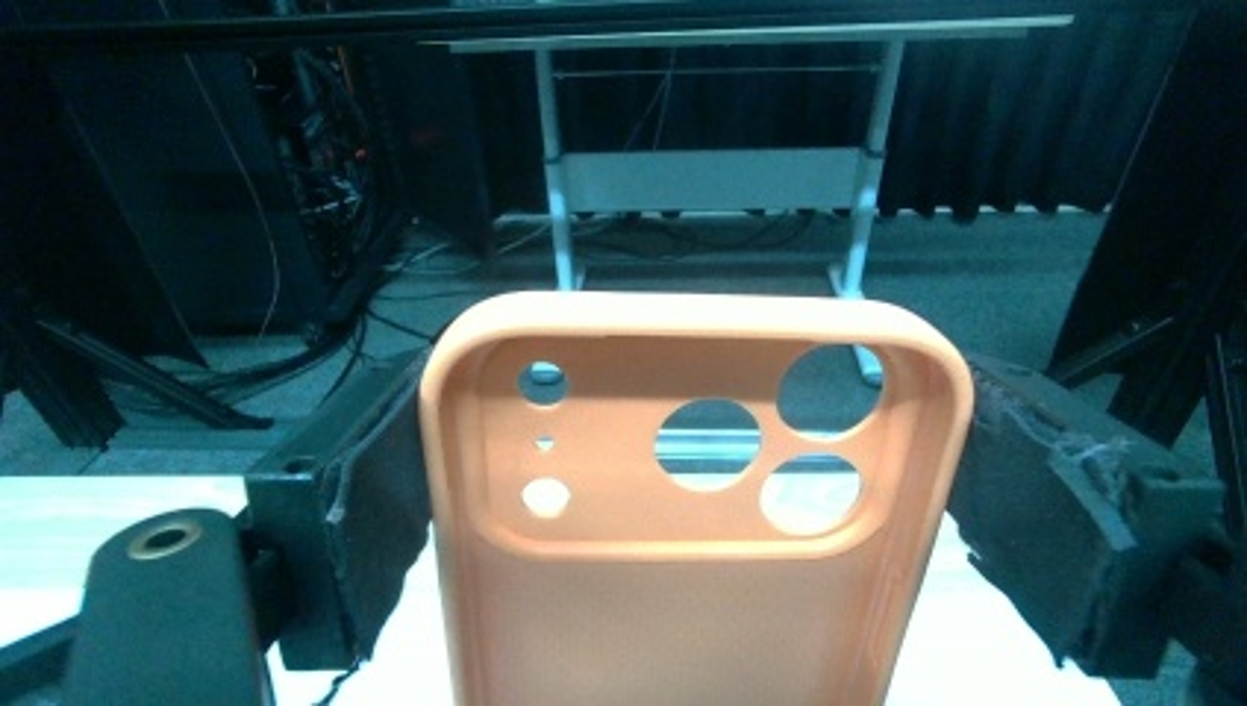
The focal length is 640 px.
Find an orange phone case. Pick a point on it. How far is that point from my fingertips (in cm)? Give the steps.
Where the fingertips would meet: at (672, 388), depth ~ 11.2 cm
Orange phone case: at (692, 586), depth ~ 10.0 cm
Ahead = object depth - fingertip depth = 10.0 - 11.2 = -1.2 cm
Right of the fingertips ~ 0.2 cm
Down from the fingertips ~ 3.0 cm
Straight-line distance = sqrt(ahead**2 + right**2 + down**2) = sqrt((-1.2)**2 + 0.2**2 + 3.0**2) = 3.2 cm
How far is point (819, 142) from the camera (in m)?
1.849
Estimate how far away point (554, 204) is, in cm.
158.2
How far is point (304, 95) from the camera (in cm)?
171.5
